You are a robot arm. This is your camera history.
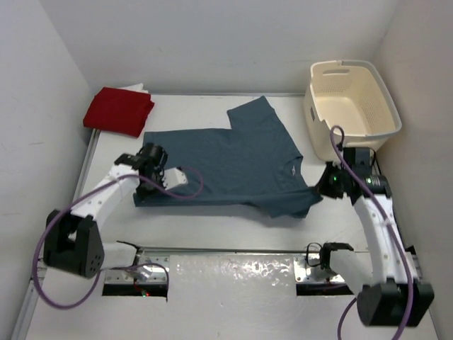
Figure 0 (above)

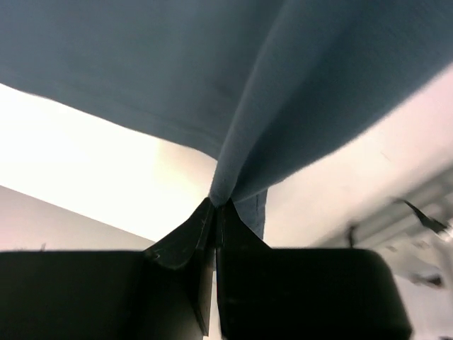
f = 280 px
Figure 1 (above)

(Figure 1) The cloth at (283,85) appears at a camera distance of 0.158 m.
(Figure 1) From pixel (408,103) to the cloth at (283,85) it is 0.078 m.
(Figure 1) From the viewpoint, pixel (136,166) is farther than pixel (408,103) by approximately 0.105 m.
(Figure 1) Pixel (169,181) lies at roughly 0.278 m from the camera.
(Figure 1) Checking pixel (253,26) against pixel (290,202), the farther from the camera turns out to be pixel (290,202).
